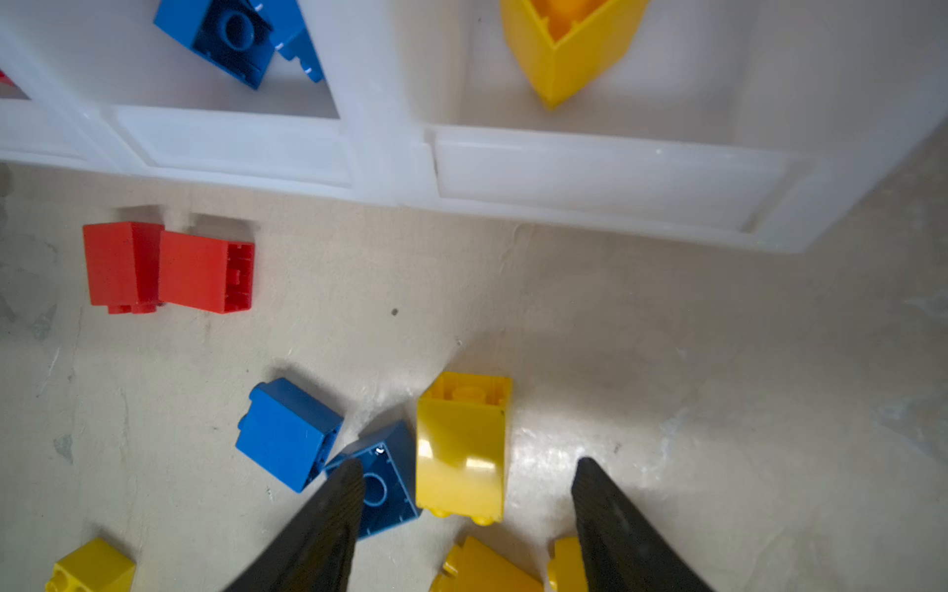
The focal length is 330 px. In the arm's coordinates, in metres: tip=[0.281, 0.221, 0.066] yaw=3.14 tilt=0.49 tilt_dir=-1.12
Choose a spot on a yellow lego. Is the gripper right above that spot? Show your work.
Yellow lego: at (462, 440)
Going straight down, the gripper lands at: (479, 444)
Offset right in the image ≈ -0.006 m
Offset up in the image ≈ 0.000 m
Image right, in the arm's axes = (cos(yaw), sin(yaw)) = (cos(3.14), sin(3.14)) = (-1.000, 0.002)
Image up, in the arm's axes = (-sin(yaw), cos(yaw)) = (-0.002, -1.000)
Move = offset right × image right + offset up × image up = -0.006 × (-1.000, 0.002) + 0.000 × (-0.002, -1.000) = (0.006, 0.000) m
Goal = tip + move = (0.281, 0.221) + (0.006, 0.000) = (0.287, 0.221) m
Length of the move = √(0.006² + 0.000²) = 0.006 m
Lined up (within 0.02 m)? 0.006 < 0.02, so yes
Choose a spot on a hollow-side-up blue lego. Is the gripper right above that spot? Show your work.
Hollow-side-up blue lego: at (381, 476)
Going straight down, the gripper lands at: (479, 444)
Offset right in the image ≈ -0.043 m
Offset up in the image ≈ -0.022 m
Image right, in the arm's axes = (cos(yaw), sin(yaw)) = (cos(3.14), sin(3.14)) = (-1.000, 0.002)
Image up, in the arm's axes = (-sin(yaw), cos(yaw)) = (-0.002, -1.000)
Move = offset right × image right + offset up × image up = -0.043 × (-1.000, 0.002) + (-0.022) × (-0.002, -1.000) = (0.043, 0.022) m
Goal = tip + move = (0.281, 0.221) + (0.043, 0.022) = (0.324, 0.243) m
Length of the move = √(0.043² + 0.022²) = 0.048 m
Lined up (within 0.02 m)? 0.048 ≥ 0.02, so no
